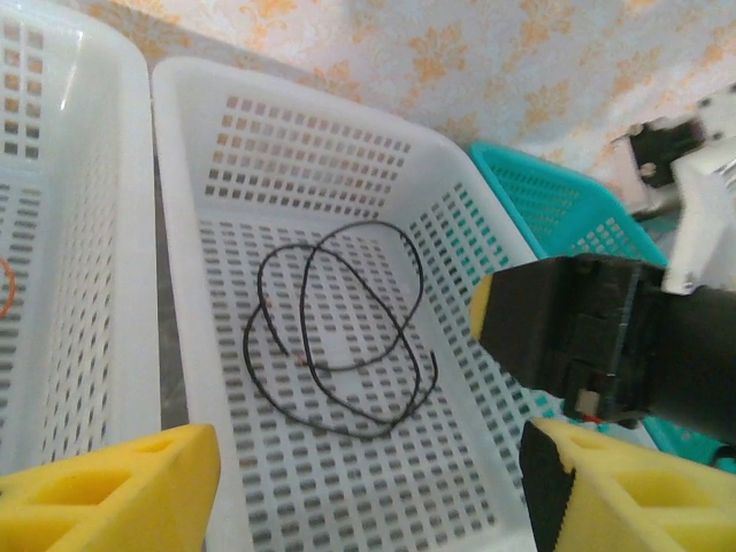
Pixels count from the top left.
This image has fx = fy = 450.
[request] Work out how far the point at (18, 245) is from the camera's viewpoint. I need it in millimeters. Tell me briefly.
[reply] The point at (18, 245) sits 259mm from the camera.
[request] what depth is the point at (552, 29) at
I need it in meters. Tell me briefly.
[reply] The z-distance from the camera to the point at (552, 29) is 0.383m.
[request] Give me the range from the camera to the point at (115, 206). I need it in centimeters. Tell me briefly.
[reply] In camera coordinates, the point at (115, 206) has a depth of 19.7cm.
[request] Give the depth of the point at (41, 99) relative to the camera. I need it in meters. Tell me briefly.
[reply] Measured from the camera, the point at (41, 99) is 0.268m away.
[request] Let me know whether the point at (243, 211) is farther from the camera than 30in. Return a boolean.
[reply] False
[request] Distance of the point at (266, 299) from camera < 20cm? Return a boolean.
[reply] False
